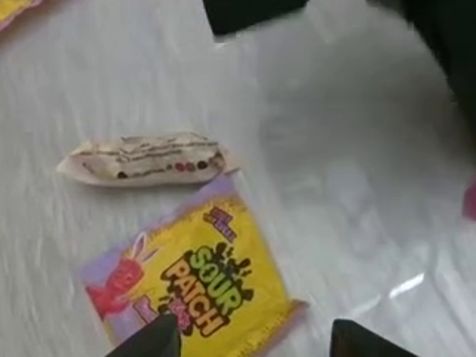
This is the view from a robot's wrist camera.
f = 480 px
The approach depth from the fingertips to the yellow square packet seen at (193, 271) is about 3.6 inches.
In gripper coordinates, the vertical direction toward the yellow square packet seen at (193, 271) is down.
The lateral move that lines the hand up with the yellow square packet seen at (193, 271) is 0.7 inches to the left.
